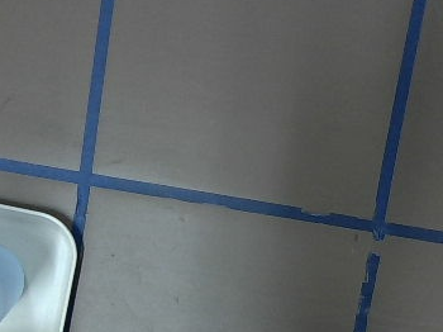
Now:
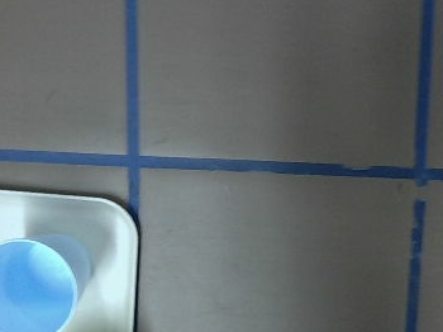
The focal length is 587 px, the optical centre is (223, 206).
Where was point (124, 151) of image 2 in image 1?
[77, 167]
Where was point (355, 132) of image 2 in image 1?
[315, 177]
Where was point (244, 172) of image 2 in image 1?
[198, 205]
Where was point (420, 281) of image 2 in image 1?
out of view
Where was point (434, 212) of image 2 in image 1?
[387, 269]
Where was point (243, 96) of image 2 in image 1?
[206, 127]
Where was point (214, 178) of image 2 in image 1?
[166, 206]
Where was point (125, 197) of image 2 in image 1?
[71, 215]
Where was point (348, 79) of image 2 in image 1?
[315, 123]
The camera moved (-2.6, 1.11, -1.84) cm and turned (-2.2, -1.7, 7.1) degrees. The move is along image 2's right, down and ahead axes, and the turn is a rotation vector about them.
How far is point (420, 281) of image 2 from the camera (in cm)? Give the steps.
Same point in image 1: out of view, so can't triangulate
Depth ~ 50.4 cm
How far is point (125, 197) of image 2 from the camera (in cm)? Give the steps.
Same point in image 1: (71, 215)
Lens distortion: small
With the camera's turn undone = (71, 215) rotated by (2.2, 1.7, -7.1) degrees = (90, 210)
Parallax in x = 90 - 125 = -35 px
Pixels from centre = 90 - 223 = -133 px
Depth = (focal length * move right - pixels from centre * move ahead) / parallax = (587 * (-2.6) - (-133) * (-1.84)) / (-35) = (-1526.2 - 244.72) / (-35) = -1770.92 / (-35) = 50.6 cm
